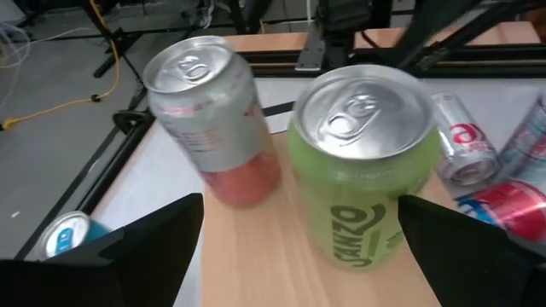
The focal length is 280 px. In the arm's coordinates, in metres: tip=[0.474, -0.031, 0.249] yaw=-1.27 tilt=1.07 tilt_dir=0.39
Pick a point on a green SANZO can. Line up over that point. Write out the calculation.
Green SANZO can: at (364, 147)
Where the gripper would land: (316, 284)
Error right in the image ~ 0.026 m
Error up in the image ~ 0.012 m
Image right, in the arm's axes = (cos(yaw), sin(yaw)) = (cos(-1.27), sin(-1.27)) = (0.296, -0.955)
Image up, in the arm's axes = (-sin(yaw), cos(yaw)) = (0.955, 0.296)
Move = error right * image right + error up * image up = 0.026 * (0.296, -0.955) + 0.012 * (0.955, 0.296) = (0.019, -0.021) m
Target = tip + move = (0.474, -0.031) + (0.019, -0.021) = (0.493, -0.052) m
Distance to move = sqrt(0.019**2 + (-0.021)**2) = 0.028 m
Already lined up (within 0.02 m)? 0.028 >= 0.02, so no
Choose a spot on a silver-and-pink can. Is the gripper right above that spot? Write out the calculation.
Silver-and-pink can: at (206, 107)
Where the gripper would land: (316, 284)
Error right in the image ~ -0.047 m
Error up in the image ~ 0.061 m
Image right, in the arm's axes = (cos(yaw), sin(yaw)) = (cos(-1.27), sin(-1.27)) = (0.296, -0.955)
Image up, in the arm's axes = (-sin(yaw), cos(yaw)) = (0.955, 0.296)
Move = error right * image right + error up * image up = -0.047 * (0.296, -0.955) + 0.061 * (0.955, 0.296) = (0.044, 0.063) m
Target = tip + move = (0.474, -0.031) + (0.044, 0.063) = (0.518, 0.032) m
Distance to move = sqrt(0.044**2 + 0.063**2) = 0.077 m
Lined up (within 0.02 m)? 0.077 >= 0.02, so no
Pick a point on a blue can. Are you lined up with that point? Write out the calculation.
Blue can: at (72, 230)
Where the gripper would land: (316, 284)
Error right in the image ~ -0.237 m
Error up in the image ~ 0.066 m
Image right, in the arm's axes = (cos(yaw), sin(yaw)) = (cos(-1.27), sin(-1.27)) = (0.296, -0.955)
Image up, in the arm's axes = (-sin(yaw), cos(yaw)) = (0.955, 0.296)
Move = error right * image right + error up * image up = -0.237 * (0.296, -0.955) + 0.066 * (0.955, 0.296) = (-0.007, 0.246) m
Target = tip + move = (0.474, -0.031) + (-0.007, 0.246) = (0.467, 0.215) m
Distance to move = sqrt((-0.007)**2 + 0.246**2) = 0.246 m
Lined up (within 0.02 m)? 0.246 >= 0.02, so no
